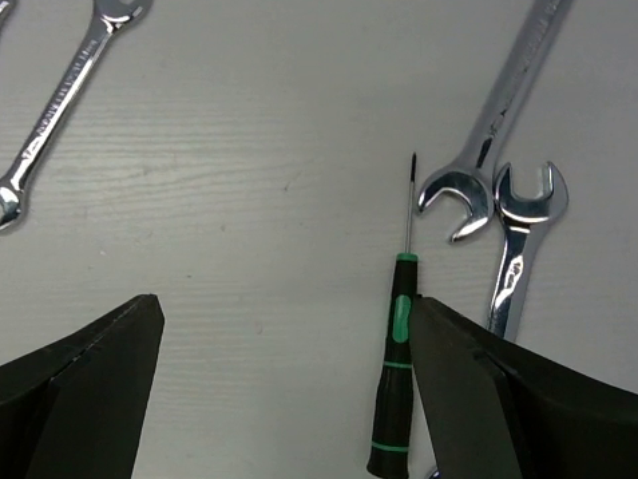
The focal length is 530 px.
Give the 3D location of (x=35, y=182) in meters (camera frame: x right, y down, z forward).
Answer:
(-0.143, -0.029, 0.255)

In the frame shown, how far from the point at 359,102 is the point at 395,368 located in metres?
0.125

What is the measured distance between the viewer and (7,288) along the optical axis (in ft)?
0.818

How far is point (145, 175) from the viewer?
0.833ft

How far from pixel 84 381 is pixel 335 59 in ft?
0.677

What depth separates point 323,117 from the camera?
0.255m

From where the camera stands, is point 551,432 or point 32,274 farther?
point 32,274

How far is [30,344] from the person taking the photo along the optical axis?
0.807ft

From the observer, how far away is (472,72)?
0.255 m

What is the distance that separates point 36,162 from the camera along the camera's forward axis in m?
0.256

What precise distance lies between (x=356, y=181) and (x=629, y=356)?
0.465 feet

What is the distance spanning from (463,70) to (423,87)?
2.1cm

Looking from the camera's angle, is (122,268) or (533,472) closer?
(533,472)

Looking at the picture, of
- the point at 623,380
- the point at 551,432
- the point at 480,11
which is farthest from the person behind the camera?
the point at 480,11

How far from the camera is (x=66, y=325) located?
0.247 m

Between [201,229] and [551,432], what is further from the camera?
[201,229]

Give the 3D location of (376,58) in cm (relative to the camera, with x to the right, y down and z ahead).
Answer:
(2.8, -8.8, 25.7)

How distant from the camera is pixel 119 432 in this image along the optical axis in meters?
0.112

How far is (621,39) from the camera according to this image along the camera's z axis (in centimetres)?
25.4

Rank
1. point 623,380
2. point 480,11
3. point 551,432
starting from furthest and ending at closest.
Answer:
1. point 480,11
2. point 623,380
3. point 551,432

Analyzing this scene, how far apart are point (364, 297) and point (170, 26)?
0.167 m

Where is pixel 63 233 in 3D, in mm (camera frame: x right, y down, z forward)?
(-126, -3, 252)

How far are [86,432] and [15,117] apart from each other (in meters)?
0.224
